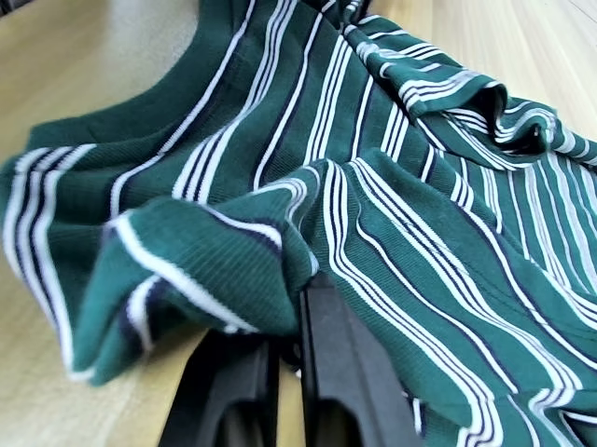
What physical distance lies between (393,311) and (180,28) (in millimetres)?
183

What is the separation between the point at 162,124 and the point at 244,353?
106 mm

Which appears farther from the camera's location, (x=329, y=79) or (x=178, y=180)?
(x=329, y=79)

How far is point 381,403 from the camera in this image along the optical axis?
5.3 centimetres

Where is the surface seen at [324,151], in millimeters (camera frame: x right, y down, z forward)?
(13, -46, 147)

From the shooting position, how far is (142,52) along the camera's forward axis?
0.459ft

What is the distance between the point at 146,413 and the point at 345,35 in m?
0.257

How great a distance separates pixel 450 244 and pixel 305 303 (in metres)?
0.098

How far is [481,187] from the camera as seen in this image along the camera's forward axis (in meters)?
0.181

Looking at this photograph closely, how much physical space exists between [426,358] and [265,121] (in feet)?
0.405

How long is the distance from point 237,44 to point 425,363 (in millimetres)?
181

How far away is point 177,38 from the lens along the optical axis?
14.9 cm

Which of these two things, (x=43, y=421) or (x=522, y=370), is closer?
(x=43, y=421)

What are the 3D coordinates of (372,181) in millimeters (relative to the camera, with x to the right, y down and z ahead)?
(37, -30, 144)

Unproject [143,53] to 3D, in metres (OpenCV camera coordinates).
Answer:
(-0.077, -0.092, 0.139)

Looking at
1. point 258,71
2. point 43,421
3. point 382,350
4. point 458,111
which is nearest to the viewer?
point 382,350

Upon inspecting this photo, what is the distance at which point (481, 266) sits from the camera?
0.136m

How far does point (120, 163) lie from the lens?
10.7 centimetres

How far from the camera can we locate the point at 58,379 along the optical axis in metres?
0.086

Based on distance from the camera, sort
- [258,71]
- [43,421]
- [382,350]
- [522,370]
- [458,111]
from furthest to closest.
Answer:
[458,111] > [258,71] > [522,370] > [43,421] > [382,350]

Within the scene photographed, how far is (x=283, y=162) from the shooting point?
0.431 feet

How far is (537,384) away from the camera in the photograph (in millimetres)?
112

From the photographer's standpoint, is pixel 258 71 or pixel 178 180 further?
pixel 258 71
